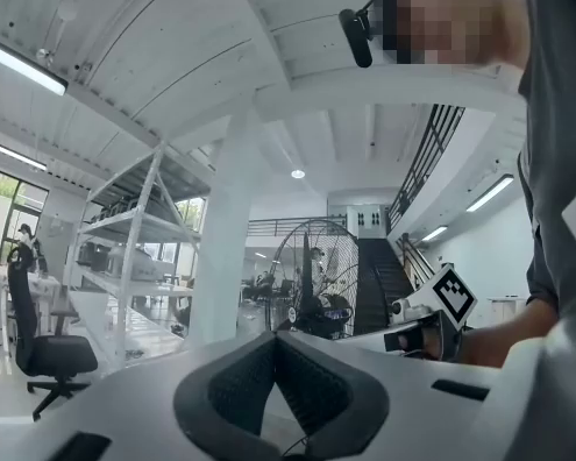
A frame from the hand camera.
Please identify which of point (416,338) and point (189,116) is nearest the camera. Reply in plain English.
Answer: Point (416,338) is in front.
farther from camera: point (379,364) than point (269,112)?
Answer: no
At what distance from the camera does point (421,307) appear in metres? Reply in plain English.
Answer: It's roughly 0.17m from the lens.
